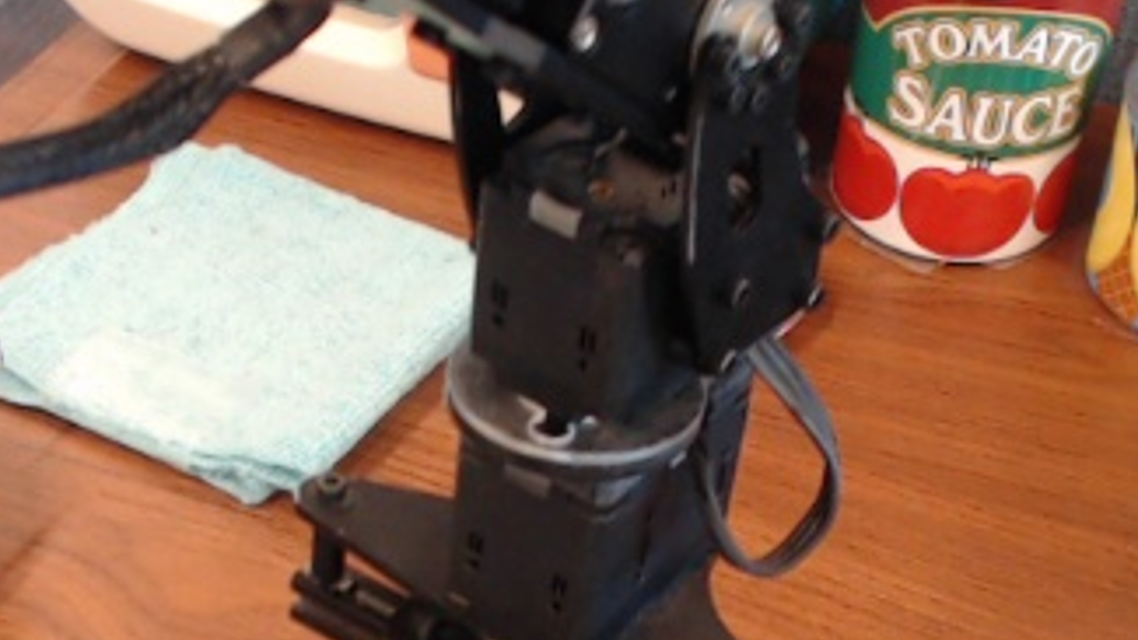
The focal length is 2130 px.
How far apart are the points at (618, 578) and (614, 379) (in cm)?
4.2
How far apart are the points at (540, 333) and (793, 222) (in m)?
0.040
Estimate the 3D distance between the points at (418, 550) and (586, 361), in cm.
6.5
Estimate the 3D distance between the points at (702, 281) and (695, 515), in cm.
6.9
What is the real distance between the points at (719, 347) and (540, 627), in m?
0.058
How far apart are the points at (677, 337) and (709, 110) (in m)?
0.045
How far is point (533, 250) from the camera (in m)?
0.302
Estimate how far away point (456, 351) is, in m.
0.325
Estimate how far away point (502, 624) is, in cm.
34.5
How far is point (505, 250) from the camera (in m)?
0.305
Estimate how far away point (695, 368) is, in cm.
31.1
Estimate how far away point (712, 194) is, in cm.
28.2
